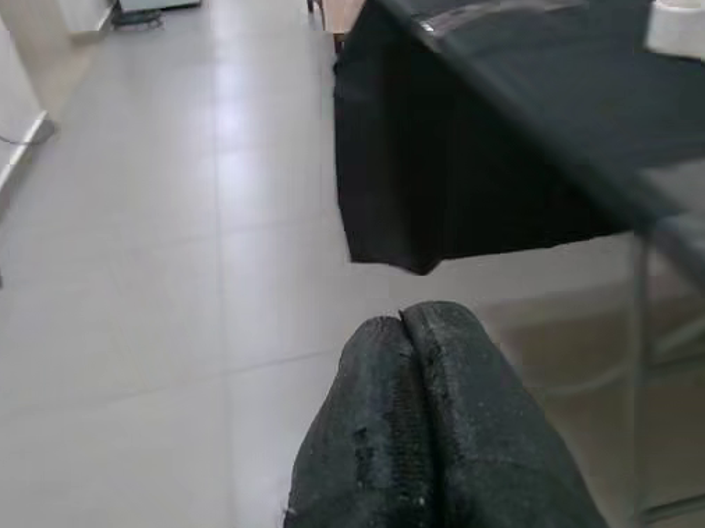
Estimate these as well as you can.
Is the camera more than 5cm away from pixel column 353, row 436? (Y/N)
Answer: Y
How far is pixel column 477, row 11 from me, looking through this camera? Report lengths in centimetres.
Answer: I'd say 64cm.
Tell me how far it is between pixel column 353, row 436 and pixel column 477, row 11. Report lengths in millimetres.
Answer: It's about 672mm.
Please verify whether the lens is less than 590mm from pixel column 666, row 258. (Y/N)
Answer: Y
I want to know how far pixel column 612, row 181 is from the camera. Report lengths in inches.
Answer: 13in from the camera.
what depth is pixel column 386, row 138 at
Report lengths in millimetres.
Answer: Its depth is about 826mm.
